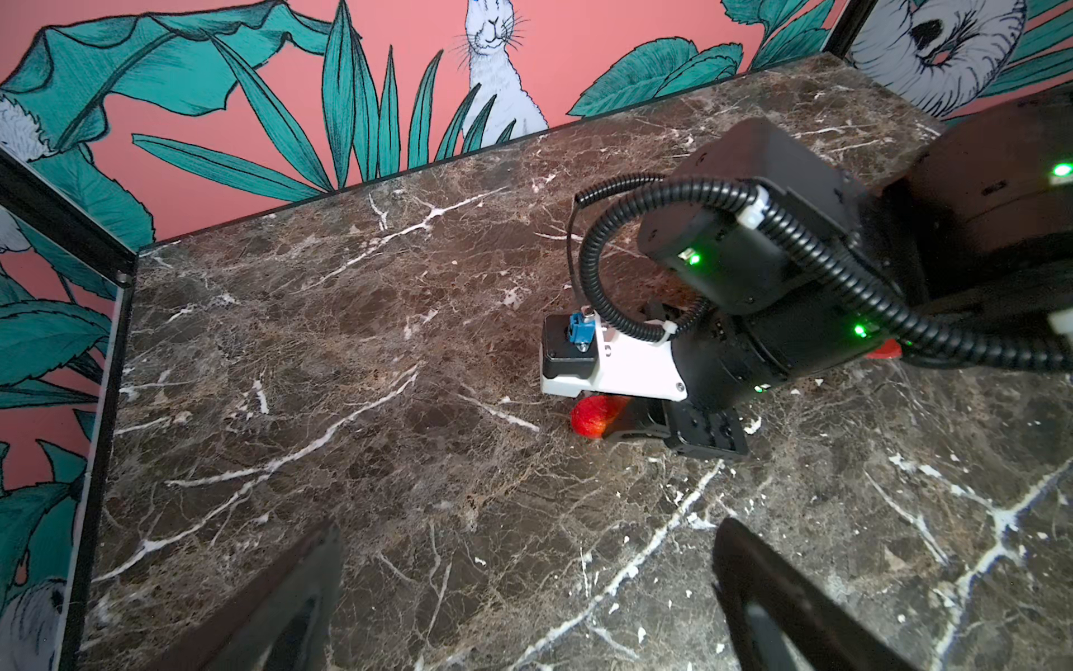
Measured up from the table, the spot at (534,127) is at 0.0 centimetres.
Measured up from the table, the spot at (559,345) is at 13.8 centimetres.
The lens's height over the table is 34.1 centimetres.
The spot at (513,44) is 11.2 centimetres above the table.
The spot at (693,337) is 14.7 centimetres above the table.
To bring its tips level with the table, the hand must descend 23.5 centimetres.
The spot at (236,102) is 11.4 centimetres above the table.
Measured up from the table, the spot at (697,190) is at 24.8 centimetres.
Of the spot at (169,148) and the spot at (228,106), the spot at (169,148) is lower.
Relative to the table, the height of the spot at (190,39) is 17.3 centimetres.
